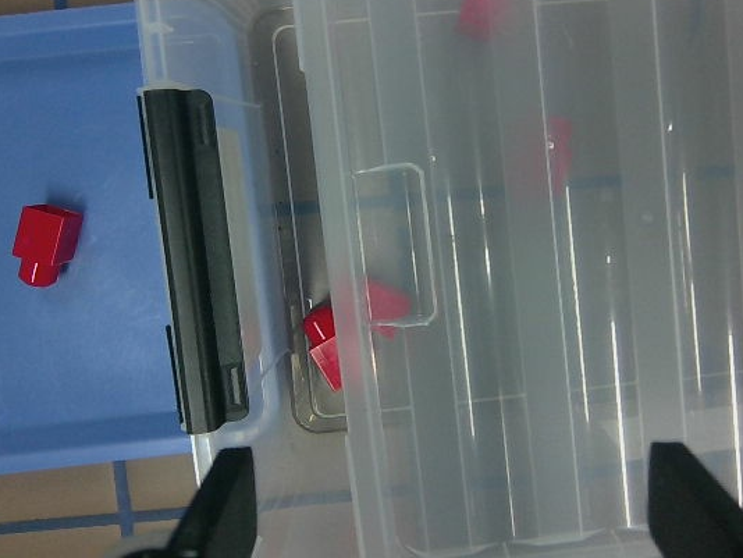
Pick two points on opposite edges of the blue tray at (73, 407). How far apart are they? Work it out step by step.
Physical size ≈ 32.7 cm
Edge pixels: (19, 16), (68, 465)
Size in the image = √((68 − 19)² + (465 − 16)²) = 452 px
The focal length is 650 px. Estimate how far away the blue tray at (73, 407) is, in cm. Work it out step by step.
Depth = focal length × physical size / size in the image = 650 × 32.7 / 452 = 47.0 cm
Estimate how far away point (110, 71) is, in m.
0.474
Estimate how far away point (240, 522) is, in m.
0.132
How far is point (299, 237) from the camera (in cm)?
49.0
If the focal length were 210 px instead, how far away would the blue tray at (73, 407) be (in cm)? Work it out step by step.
Depth = focal length × physical size / size in the image = 210 × 32.7 / 452 = 15.2 cm
